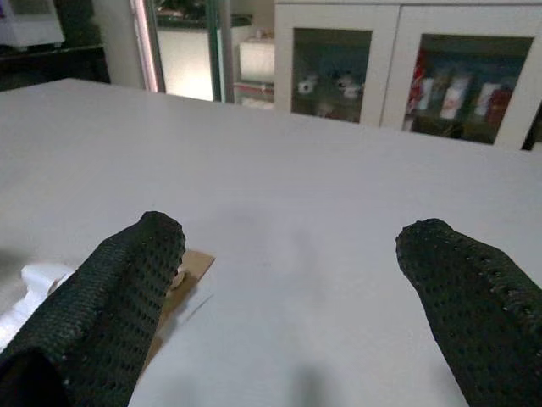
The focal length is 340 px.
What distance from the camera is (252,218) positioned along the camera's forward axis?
350mm

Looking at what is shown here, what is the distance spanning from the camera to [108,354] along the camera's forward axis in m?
0.063

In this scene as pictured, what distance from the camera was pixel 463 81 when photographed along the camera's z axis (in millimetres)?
846

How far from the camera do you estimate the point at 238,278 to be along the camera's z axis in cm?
28.0

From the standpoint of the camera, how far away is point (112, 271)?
68 millimetres

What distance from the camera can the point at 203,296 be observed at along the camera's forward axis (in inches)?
10.46

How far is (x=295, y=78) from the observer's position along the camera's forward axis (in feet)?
3.331

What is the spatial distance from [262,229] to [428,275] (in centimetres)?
25.1

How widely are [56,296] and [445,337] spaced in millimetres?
85

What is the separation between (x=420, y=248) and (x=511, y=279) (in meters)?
0.028

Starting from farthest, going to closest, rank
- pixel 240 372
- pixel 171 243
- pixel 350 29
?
1. pixel 350 29
2. pixel 240 372
3. pixel 171 243

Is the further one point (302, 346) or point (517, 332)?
point (302, 346)

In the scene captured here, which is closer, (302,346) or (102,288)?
(102,288)

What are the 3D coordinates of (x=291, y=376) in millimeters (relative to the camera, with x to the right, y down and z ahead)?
(14, 107, 208)

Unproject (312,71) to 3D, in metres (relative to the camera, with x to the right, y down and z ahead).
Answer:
(0.129, -0.380, 1.004)

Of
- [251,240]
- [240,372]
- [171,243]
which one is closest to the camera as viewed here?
[171,243]

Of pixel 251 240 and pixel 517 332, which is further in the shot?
pixel 251 240

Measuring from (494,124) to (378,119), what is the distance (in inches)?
11.03

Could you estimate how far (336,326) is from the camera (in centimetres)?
23.7

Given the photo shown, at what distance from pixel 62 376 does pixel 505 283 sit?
8.0cm

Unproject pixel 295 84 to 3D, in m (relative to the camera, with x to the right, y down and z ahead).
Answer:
(0.080, -0.348, 1.022)

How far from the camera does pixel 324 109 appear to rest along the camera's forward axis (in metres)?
1.052

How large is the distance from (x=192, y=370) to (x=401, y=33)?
2.943ft
